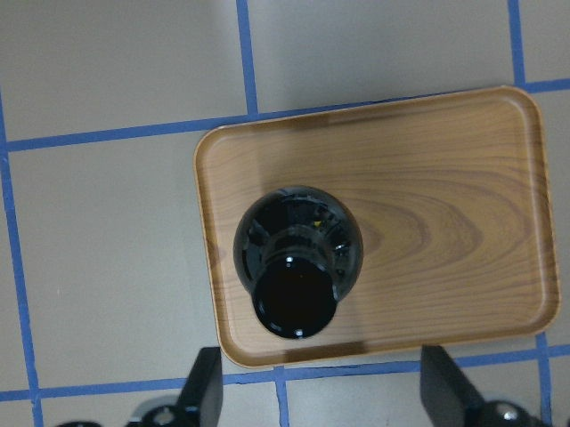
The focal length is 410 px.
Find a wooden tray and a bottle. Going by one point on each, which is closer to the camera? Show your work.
Wooden tray: pixel (438, 175), depth ≈ 37.3 cm
Bottle: pixel (297, 242), depth ≈ 19.1 cm
Depths: 19.1 < 37.3
Answer: bottle
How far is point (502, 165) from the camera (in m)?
0.37
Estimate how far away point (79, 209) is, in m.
0.39
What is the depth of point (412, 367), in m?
0.38
